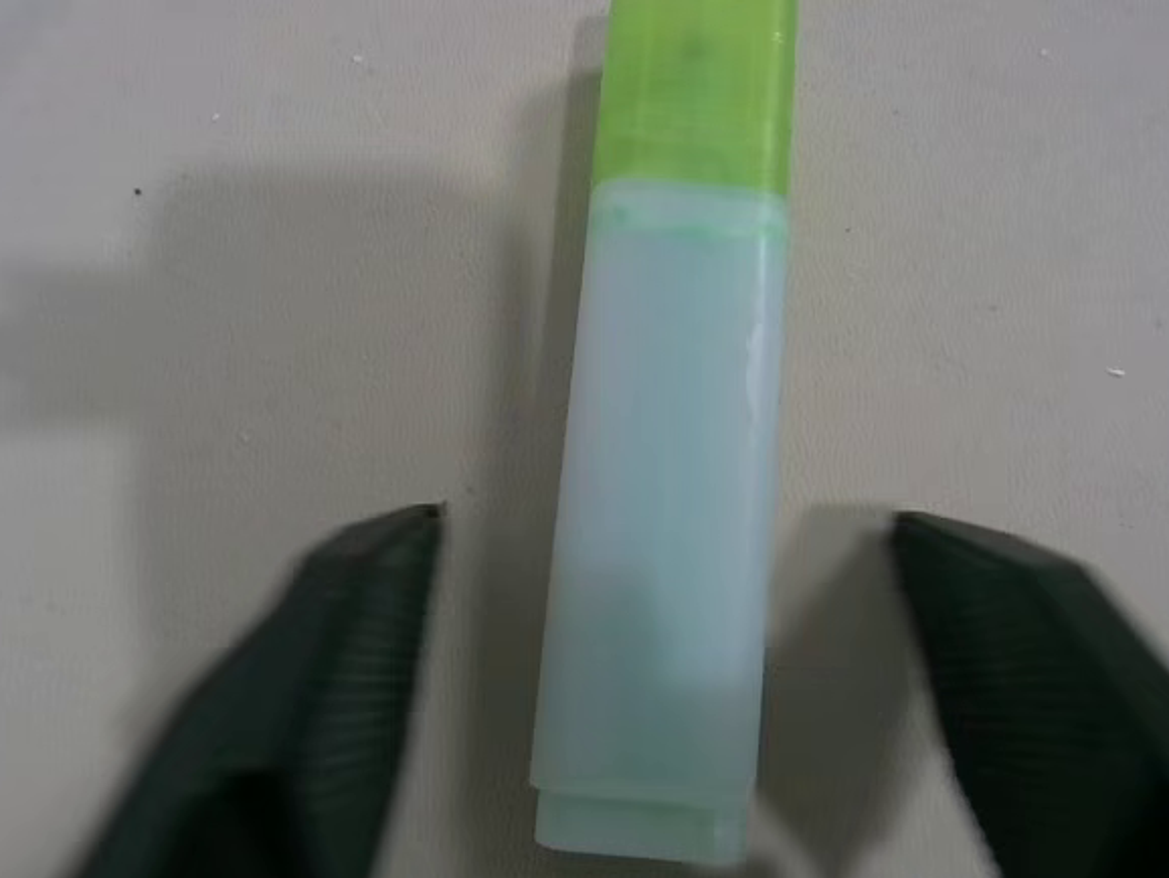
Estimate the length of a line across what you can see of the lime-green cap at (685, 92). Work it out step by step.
True span ≈ 2.3 cm
Edge pixels: (604, 89), (792, 97)
Apparent span = √((792 − 604)² + (97 − 89)²) = 188 px
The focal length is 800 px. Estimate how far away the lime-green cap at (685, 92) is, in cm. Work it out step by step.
Depth = focal length × true span / apparent span = 800 × 2.3 / 188 = 9.8 cm
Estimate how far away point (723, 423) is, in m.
0.087
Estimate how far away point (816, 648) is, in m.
0.098
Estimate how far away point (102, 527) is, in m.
0.102
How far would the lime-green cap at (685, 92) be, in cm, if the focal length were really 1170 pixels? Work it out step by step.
Depth = focal length × true span / apparent span = 1170 × 2.3 / 188 = 14.3 cm
